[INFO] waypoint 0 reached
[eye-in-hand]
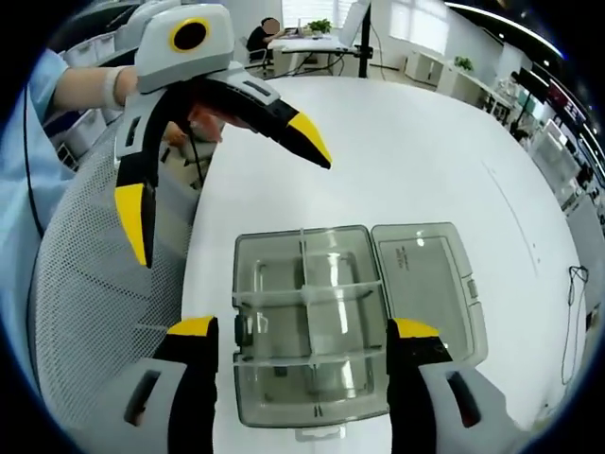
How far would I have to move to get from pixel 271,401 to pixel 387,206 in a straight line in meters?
0.252
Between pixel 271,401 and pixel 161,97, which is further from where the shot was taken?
pixel 271,401
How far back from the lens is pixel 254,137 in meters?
0.325
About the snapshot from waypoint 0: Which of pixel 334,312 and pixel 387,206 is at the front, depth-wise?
pixel 334,312
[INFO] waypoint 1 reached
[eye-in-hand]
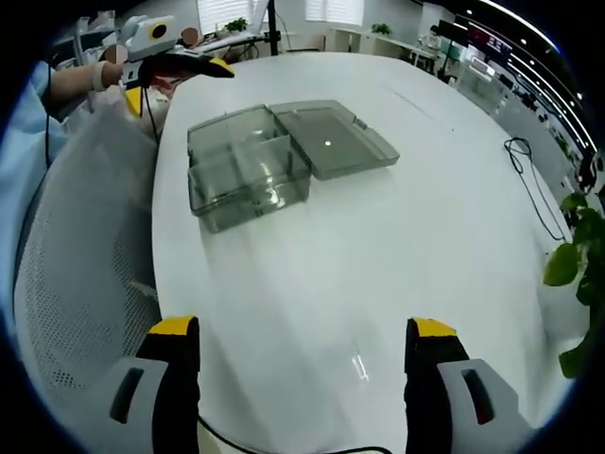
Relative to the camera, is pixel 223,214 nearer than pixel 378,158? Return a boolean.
true
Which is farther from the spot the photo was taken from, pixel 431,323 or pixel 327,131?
pixel 327,131
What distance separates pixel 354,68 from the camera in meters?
0.497
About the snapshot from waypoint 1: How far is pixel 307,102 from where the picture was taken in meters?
0.266
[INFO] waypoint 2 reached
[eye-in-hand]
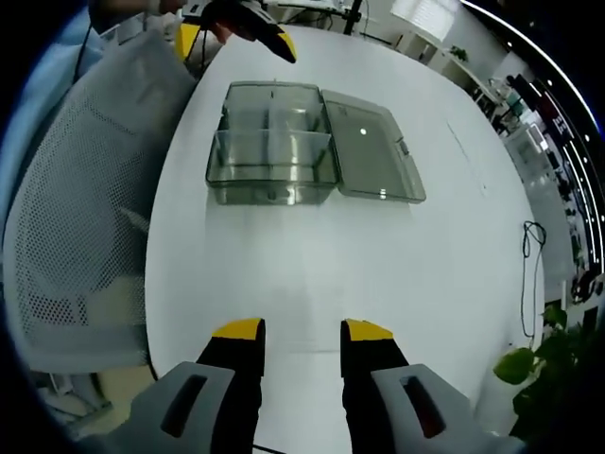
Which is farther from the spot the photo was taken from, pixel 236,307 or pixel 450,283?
pixel 450,283
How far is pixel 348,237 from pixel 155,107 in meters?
0.327
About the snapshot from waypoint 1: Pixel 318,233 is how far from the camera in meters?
0.196
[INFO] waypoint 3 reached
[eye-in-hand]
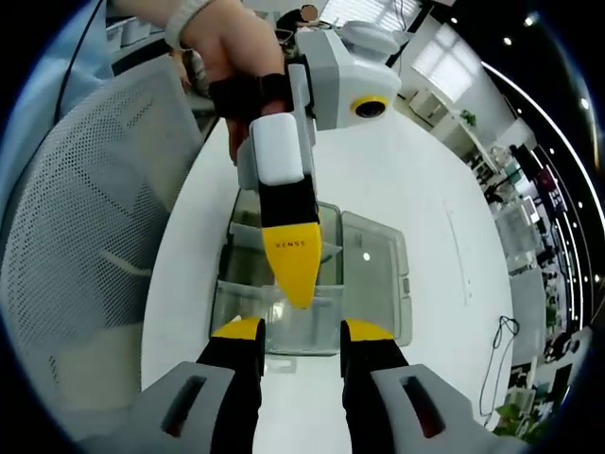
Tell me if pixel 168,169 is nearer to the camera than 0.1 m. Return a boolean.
false
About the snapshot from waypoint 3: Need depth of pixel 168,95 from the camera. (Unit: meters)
0.163
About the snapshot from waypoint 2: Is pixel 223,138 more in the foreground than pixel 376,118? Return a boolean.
true
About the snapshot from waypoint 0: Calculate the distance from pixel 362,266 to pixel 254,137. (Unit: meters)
0.286
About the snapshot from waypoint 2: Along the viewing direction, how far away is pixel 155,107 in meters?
0.192
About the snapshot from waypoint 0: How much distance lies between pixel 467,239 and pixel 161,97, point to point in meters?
0.364
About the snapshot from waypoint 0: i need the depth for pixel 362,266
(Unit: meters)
0.183
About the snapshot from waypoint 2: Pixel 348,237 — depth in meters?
0.204
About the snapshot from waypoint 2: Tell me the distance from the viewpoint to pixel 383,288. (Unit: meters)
0.193
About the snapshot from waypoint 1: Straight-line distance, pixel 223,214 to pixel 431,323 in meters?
0.178
